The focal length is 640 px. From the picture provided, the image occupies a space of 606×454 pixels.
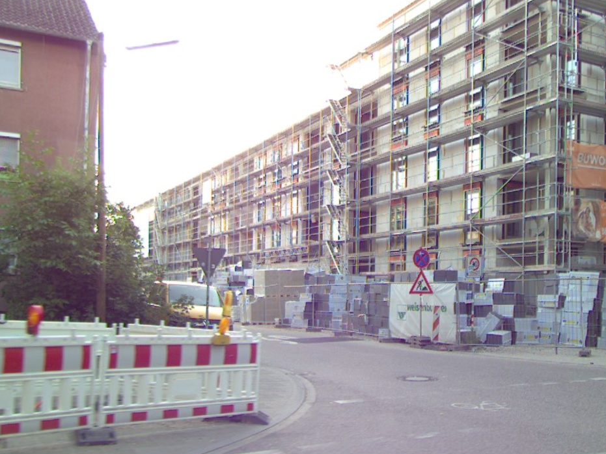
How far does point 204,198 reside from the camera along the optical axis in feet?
221

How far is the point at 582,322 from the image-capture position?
67.9ft

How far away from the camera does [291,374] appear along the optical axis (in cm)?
1241

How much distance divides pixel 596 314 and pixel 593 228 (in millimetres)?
4825

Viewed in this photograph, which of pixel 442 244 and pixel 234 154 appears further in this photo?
pixel 234 154

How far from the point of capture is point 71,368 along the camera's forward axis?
674cm

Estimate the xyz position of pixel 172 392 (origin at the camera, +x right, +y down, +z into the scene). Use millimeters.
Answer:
(-1562, 1912, 7562)

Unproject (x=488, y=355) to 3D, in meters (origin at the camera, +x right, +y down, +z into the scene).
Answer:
(4.57, 3.05, 15.54)

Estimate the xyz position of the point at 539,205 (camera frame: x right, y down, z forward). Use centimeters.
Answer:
(887, -73, 2411)

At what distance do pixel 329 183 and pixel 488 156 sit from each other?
1462 cm

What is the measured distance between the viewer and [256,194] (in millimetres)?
50241

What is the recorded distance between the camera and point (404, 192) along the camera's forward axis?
111ft

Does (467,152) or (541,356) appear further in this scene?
(467,152)

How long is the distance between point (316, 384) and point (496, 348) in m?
7.91

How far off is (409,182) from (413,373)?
800 inches

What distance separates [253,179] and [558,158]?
100ft

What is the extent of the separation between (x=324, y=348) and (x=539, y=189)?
15228mm

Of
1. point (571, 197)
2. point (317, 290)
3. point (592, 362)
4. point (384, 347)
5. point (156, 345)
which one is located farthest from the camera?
point (317, 290)

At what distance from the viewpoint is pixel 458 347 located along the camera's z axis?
17825 mm

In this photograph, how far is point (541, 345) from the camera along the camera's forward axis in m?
18.0

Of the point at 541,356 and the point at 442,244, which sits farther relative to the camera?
the point at 442,244

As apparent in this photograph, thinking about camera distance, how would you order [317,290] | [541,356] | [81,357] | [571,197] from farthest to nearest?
1. [317,290]
2. [571,197]
3. [541,356]
4. [81,357]

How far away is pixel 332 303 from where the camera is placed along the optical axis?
2997 cm
